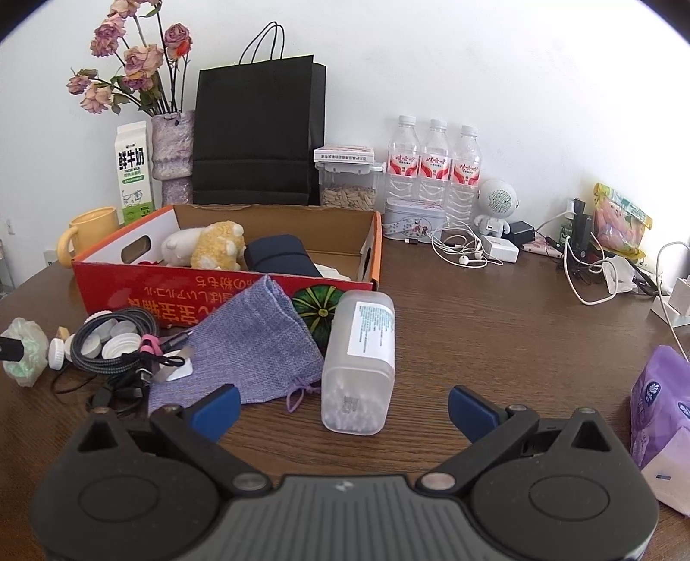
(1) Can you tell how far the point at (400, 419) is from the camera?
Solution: 0.217 metres
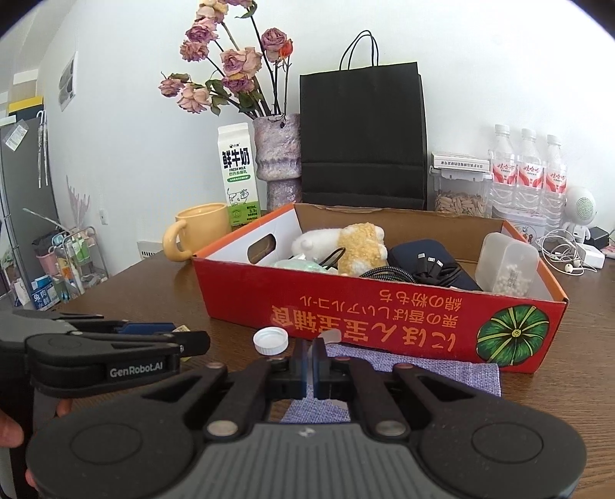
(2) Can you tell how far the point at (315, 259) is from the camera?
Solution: 0.356 metres
